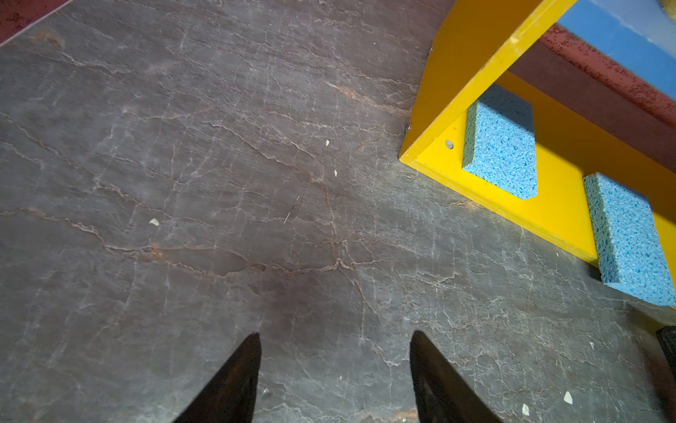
**Tell me whether the jaws would still fall short of the blue sponge at pixel (498, 154) once pushed 30 centimeters along their axis. True or false?**
false

**lateral/vertical alignment correction for the blue sponge at pixel (498, 154)
Measure in cm. A rough figure will do.**
right by 16 / up by 3

